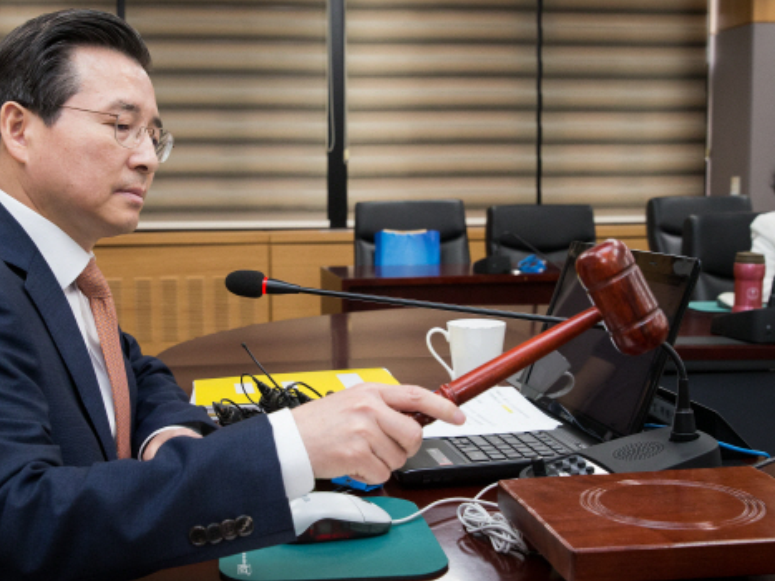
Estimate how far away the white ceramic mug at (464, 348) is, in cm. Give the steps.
Opposite edges: (425, 339), (504, 339)
True span ≈ 14.7 cm
Apparent span = 504 - 425 = 79 px
Focal length ≈ 830 px
Depth = focal length * true span / apparent span = 830 * 14.7 / 79 = 154.4 cm
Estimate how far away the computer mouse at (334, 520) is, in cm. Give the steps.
Opposite edges: (293, 526), (390, 516)
True span ≈ 10.2 cm
Apparent span = sqrt((390 - 293)^2 + (526 - 516)^2) = 98 px
Depth = focal length * true span / apparent span = 830 * 10.2 / 98 = 86.4 cm
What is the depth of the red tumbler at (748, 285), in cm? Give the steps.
Opposite edges: (749, 251), (747, 310)
True span ≈ 16.2 cm
Apparent span = sqrt((749 - 747)^2 + (310 - 251)^2) = 59 px
Depth = focal length * true span / apparent span = 830 * 16.2 / 59 = 227.9 cm
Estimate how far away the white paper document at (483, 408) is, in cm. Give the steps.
Opposite edges: (423, 434), (560, 423)
True span ≈ 21.8 cm
Apparent span = sqrt((560 - 423)^2 + (434 - 423)^2) = 137 px
Depth = focal length * true span / apparent span = 830 * 21.8 / 137 = 132.1 cm
